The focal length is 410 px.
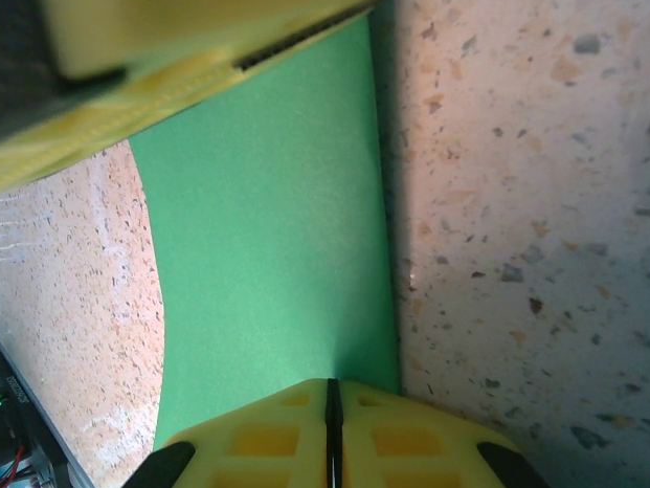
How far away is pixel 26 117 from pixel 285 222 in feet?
0.203

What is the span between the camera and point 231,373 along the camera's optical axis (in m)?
0.118

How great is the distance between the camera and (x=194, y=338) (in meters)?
0.128

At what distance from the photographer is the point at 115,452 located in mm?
227

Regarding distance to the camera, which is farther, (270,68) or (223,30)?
(270,68)

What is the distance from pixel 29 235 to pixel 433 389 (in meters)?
0.259

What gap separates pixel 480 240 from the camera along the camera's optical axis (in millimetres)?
64

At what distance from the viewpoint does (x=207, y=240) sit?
0.110 metres

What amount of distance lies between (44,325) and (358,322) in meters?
0.273

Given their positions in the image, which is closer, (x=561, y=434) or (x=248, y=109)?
(x=561, y=434)

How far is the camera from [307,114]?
76mm

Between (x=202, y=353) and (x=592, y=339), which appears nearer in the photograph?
(x=592, y=339)

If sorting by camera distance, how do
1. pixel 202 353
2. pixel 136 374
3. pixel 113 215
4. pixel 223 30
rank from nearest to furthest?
pixel 223 30 → pixel 202 353 → pixel 113 215 → pixel 136 374

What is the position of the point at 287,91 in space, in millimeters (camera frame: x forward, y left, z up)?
(77, 7, 29)

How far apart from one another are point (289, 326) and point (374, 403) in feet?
0.091

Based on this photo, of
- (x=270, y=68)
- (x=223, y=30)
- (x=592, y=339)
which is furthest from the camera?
(x=270, y=68)

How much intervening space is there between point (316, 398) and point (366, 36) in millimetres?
65

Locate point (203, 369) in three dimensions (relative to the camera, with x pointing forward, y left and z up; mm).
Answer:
(129, 38, -39)

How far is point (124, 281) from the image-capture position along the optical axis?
164mm

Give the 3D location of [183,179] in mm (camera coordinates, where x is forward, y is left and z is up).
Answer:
(111, 38, 17)

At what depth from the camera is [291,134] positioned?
0.079 metres

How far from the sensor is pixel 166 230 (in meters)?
0.126
